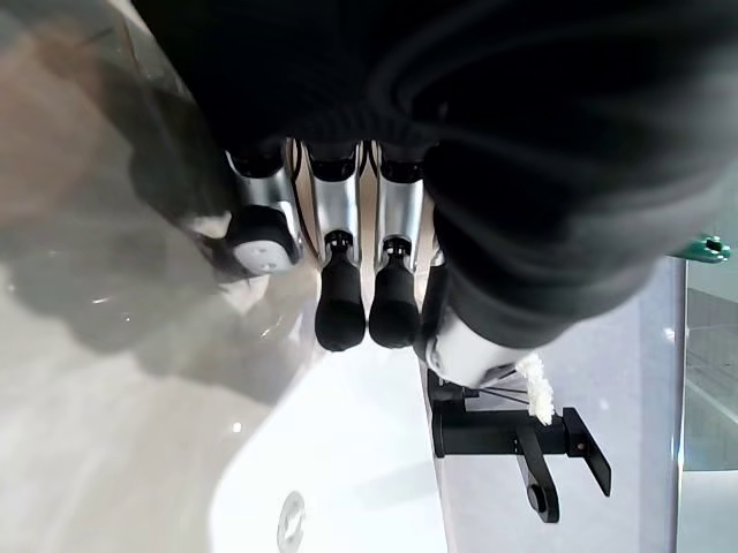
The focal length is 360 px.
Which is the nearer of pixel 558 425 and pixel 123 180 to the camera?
pixel 123 180

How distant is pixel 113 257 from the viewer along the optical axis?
92 millimetres

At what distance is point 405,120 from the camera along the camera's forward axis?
0.214 feet

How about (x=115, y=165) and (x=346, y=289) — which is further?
(x=346, y=289)

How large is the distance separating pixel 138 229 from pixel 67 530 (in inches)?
2.98

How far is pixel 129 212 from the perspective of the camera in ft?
0.307

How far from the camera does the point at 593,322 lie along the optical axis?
46.9cm

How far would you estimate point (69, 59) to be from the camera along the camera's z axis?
72 millimetres

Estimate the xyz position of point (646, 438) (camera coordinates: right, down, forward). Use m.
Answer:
(0.366, 0.191, 0.496)

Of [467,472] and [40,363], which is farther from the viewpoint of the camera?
[467,472]

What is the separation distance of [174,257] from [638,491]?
657 millimetres

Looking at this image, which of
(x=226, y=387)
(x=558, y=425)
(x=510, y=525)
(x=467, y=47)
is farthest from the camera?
(x=510, y=525)

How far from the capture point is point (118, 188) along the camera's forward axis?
8.9cm

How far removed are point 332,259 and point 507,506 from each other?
57.5 cm

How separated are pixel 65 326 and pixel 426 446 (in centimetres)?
41.7

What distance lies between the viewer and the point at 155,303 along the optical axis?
10.6 cm

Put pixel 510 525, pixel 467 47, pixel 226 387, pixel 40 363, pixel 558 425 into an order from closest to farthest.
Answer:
pixel 467 47 < pixel 40 363 < pixel 226 387 < pixel 558 425 < pixel 510 525

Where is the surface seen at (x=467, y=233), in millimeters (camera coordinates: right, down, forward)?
(17, -12, 67)

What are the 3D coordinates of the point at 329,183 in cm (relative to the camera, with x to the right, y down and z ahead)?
(-1.6, -3.8, 12.0)

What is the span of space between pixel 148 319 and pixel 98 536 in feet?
0.195

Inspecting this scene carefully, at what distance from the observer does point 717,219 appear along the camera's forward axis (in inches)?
16.28

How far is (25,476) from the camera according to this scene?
2.77 inches

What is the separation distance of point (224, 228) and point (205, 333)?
0.123ft
